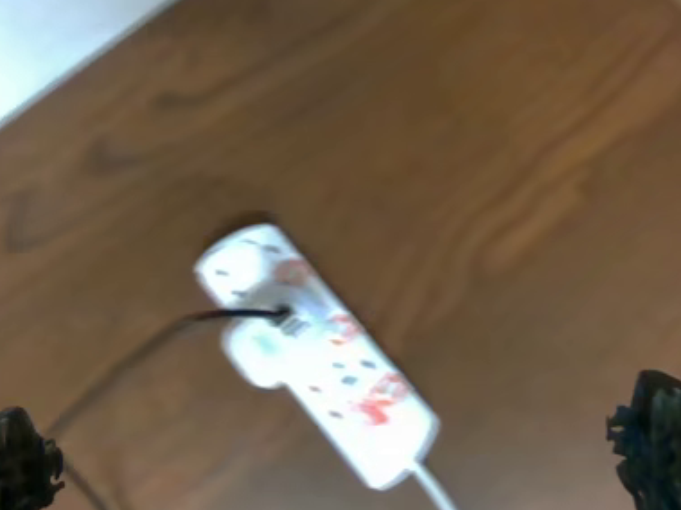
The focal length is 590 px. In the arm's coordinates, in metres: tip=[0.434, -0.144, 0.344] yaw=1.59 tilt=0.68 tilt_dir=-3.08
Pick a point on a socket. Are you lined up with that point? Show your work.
Socket: at (318, 356)
Spot straight below the gripper: (330, 394)
Offset right in the image ~ -0.008 m
Offset up in the image ~ 0.026 m
Image right, in the arm's axes = (cos(yaw), sin(yaw)) = (cos(1.59), sin(1.59)) = (-0.019, 1.000)
Image up, in the arm's axes = (-sin(yaw), cos(yaw)) = (-1.000, -0.019)
Move = offset right * image right + offset up * image up = -0.008 * (-0.019, 1.000) + 0.026 * (-1.000, -0.019) = (-0.026, -0.008) m
New position = tip + move = (0.434, -0.144) + (-0.026, -0.008) = (0.408, -0.152) m
Distance to move = sqrt((-0.026)**2 + (-0.008)**2) = 0.027 m
Lined up (within 0.02 m)? 0.027 >= 0.02, so no
